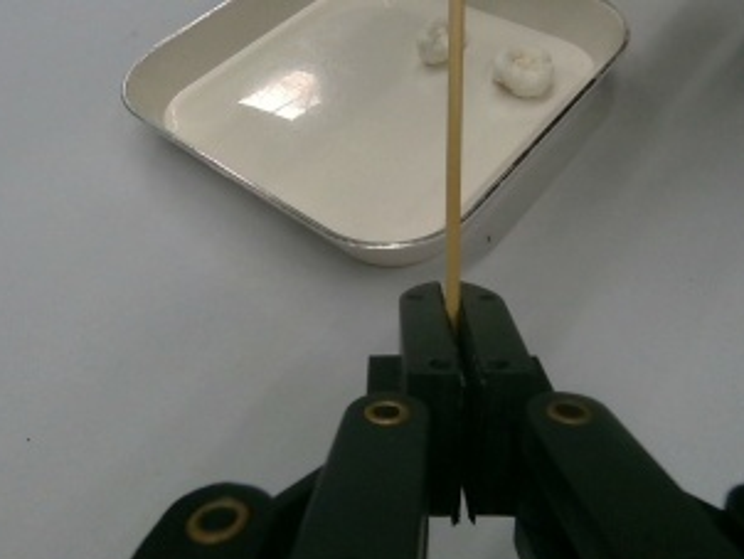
Q1. Measure the width of the white puff seen at 523,67 from the image.
A1. 2.1 centimeters

Q2. Give me the range from the camera to the white puff seen at 523,67.
A2. 19.3 centimeters

Q3. camera to the tray distance pls
A3. 21.4 centimeters

